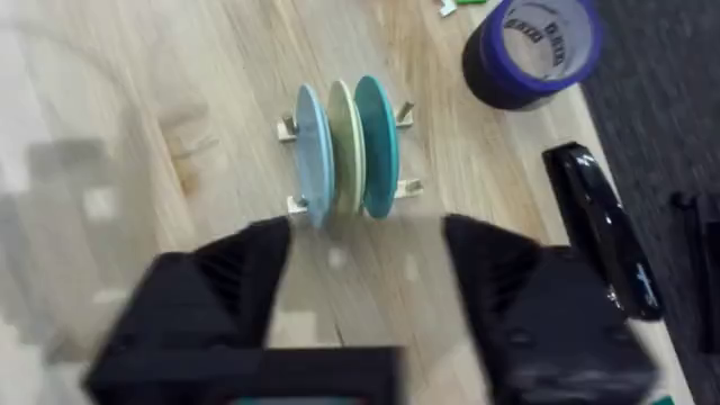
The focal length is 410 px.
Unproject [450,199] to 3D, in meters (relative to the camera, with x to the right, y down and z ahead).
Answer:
(0.084, 0.003, 0.405)

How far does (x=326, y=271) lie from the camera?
389 mm

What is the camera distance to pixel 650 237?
136.0 cm

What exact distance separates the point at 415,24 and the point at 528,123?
0.151 m

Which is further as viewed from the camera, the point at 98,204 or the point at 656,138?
the point at 656,138

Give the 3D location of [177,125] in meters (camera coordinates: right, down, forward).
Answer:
(-0.173, -0.066, 0.380)

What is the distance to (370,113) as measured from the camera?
300 millimetres

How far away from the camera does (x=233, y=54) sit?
0.388 m

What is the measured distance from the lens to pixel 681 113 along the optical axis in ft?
4.584

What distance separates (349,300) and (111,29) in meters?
0.334

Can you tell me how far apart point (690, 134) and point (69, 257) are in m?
1.734

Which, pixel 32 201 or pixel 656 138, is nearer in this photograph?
pixel 32 201

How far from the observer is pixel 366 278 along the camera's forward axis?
393 millimetres

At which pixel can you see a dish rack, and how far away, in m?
(295,205), 0.377 m

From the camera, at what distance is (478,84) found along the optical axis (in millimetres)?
393

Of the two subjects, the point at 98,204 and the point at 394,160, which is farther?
the point at 98,204

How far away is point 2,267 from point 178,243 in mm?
148

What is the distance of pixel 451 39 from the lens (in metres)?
0.412
